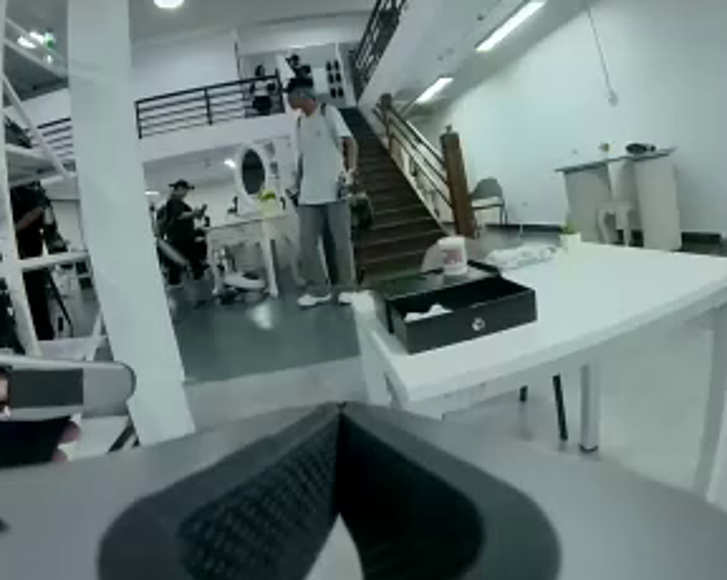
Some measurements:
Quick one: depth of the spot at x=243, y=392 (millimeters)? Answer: About 1885 millimeters
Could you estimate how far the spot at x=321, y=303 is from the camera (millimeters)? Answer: About 3094 millimeters
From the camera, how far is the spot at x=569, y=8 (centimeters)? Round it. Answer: About 279 centimeters
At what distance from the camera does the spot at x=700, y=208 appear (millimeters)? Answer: About 2299 millimeters
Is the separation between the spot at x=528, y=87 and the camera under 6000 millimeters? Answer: Yes
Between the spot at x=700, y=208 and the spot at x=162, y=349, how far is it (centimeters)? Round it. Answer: About 362 centimeters
